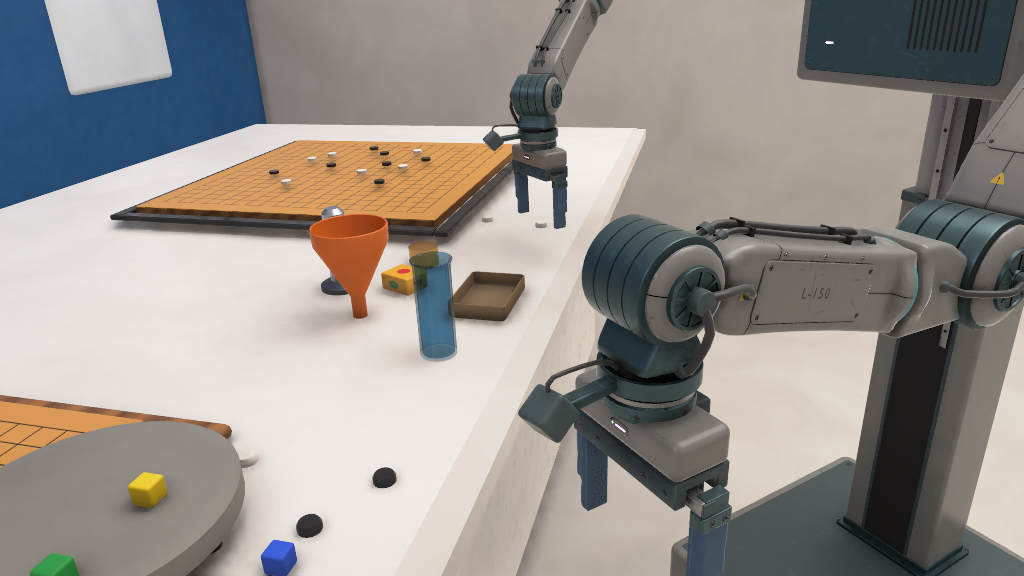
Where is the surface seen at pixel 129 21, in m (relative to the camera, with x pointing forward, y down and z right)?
(2.857, -1.056, -1.516)

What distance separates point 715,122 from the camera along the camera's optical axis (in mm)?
3230

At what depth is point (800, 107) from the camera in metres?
3.117

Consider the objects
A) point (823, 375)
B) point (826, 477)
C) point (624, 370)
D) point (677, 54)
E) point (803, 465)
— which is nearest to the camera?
point (624, 370)

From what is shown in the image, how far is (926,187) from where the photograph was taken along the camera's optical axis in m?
1.094

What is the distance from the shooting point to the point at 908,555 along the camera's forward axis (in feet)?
4.168

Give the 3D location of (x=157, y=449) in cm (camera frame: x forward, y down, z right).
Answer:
(70.7, 15.8, -34.8)

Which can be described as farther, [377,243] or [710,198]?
[710,198]

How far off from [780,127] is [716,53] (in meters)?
0.431

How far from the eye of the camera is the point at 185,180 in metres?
1.936

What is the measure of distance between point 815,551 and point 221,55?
326.7 centimetres

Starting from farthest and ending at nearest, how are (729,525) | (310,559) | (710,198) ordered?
(710,198) → (729,525) → (310,559)

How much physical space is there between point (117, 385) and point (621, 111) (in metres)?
2.755

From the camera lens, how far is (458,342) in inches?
39.65

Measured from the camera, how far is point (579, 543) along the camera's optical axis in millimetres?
1720

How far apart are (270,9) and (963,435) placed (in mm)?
3467

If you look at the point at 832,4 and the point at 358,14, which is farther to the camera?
the point at 358,14

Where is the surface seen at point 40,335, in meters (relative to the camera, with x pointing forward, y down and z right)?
(1.080, 0.071, -0.707)

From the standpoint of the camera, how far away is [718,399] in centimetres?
227.5

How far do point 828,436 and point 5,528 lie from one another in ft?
6.550

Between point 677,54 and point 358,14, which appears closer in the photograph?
point 677,54

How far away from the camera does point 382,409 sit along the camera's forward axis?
0.856 m

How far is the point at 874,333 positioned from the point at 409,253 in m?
2.050
